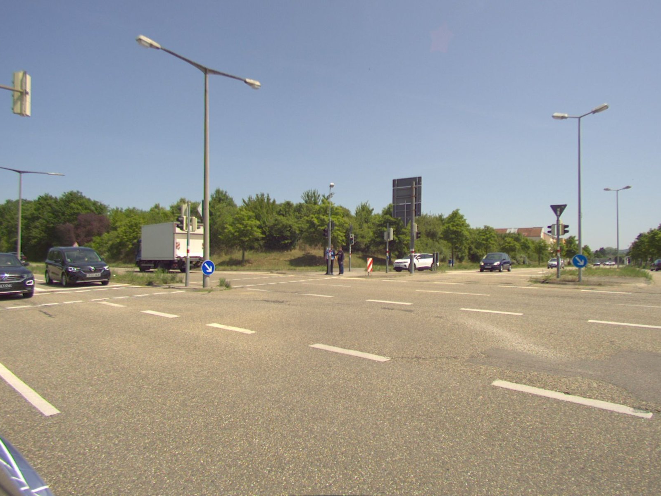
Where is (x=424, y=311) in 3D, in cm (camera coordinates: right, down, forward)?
(235, 152, 1020)

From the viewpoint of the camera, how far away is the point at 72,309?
11.2 metres

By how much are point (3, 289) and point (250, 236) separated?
102 ft

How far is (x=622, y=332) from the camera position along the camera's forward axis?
730 cm

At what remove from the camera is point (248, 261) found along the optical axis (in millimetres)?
46853

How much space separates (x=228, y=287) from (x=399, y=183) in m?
16.8

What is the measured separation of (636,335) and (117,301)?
528 inches

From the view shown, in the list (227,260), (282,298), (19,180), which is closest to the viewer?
(282,298)

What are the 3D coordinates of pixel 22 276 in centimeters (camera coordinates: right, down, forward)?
(-1065, 97, 1437)

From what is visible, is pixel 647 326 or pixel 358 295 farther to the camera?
pixel 358 295

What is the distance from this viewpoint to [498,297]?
13.0m

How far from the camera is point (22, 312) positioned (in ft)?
35.4

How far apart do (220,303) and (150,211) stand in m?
75.2

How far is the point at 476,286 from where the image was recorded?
55.7 feet

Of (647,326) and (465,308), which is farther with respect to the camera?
(465,308)

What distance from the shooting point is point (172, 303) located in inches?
481

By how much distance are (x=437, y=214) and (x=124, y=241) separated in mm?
49202

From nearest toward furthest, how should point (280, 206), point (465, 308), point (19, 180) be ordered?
point (465, 308)
point (19, 180)
point (280, 206)

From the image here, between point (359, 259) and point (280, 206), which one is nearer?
point (359, 259)

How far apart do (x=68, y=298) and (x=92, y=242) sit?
61547mm

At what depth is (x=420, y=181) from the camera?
95.1 feet

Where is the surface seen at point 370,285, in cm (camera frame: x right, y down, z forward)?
(179, 161, 1827)

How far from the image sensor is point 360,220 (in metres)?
53.8
